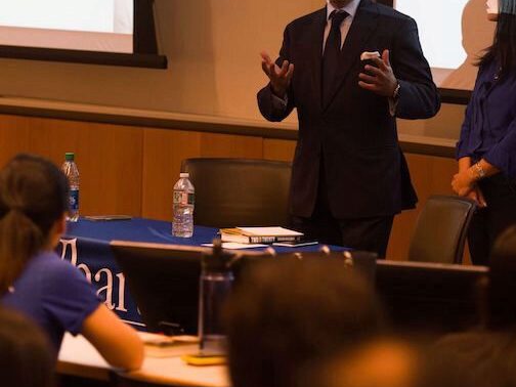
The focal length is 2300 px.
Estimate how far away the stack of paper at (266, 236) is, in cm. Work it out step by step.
Opposite edges: (220, 235), (303, 235)
True size ≈ 26.6 cm
Size in the image = 303 − 220 = 83 px
Depth = focal length × true size / size in the image = 2300 × 26.6 / 83 = 737.1 cm
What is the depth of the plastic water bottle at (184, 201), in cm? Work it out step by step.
Opposite edges: (184, 172), (182, 238)
True size ≈ 23.2 cm
Size in the image = √((184 − 182)² + (238 − 172)²) = 66 px
Depth = focal length × true size / size in the image = 2300 × 23.2 / 66 = 808.5 cm
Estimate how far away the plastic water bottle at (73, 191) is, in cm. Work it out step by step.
Opposite edges: (68, 152), (76, 221)
True size ≈ 26.8 cm
Size in the image = √((76 − 68)² + (221 − 152)²) = 69 px
Depth = focal length × true size / size in the image = 2300 × 26.8 / 69 = 893.3 cm
